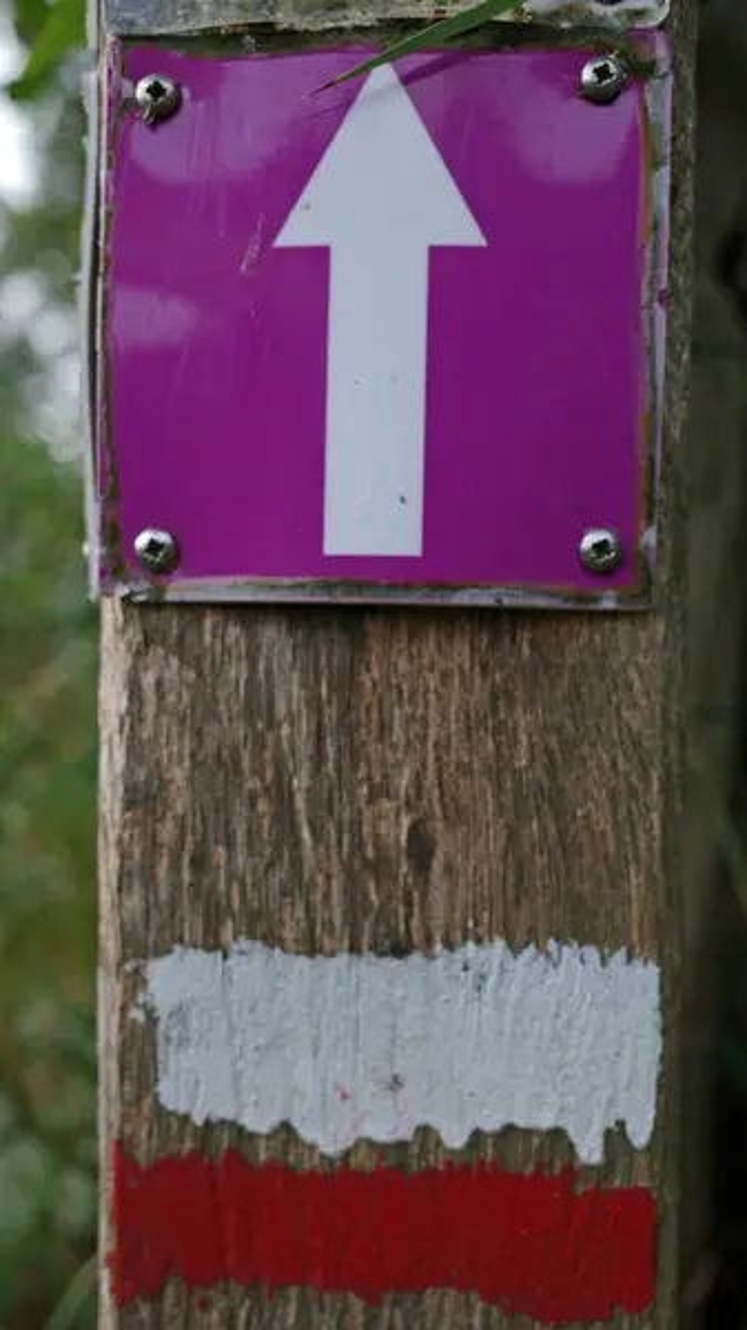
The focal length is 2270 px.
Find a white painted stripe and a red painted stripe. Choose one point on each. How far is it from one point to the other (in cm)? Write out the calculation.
White painted stripe: pixel (411, 1040), depth ≈ 39.9 cm
Red painted stripe: pixel (386, 1233), depth ≈ 40.1 cm
Difference in the image plane ≈ 3.4 cm
Depth difference = 40.1 - 39.9 = 0.2 cm
Straight-line distance = √(difference in the image plane² + depth difference²) = √(3.4² + 0.2²) = 3.4 cm
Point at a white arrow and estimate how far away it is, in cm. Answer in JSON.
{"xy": [377, 311], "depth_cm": 38.7}
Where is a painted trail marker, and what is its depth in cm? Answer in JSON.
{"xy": [382, 331], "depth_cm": 38.7}
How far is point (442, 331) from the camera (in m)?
0.387
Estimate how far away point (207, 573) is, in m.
0.398
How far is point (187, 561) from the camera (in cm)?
39.9
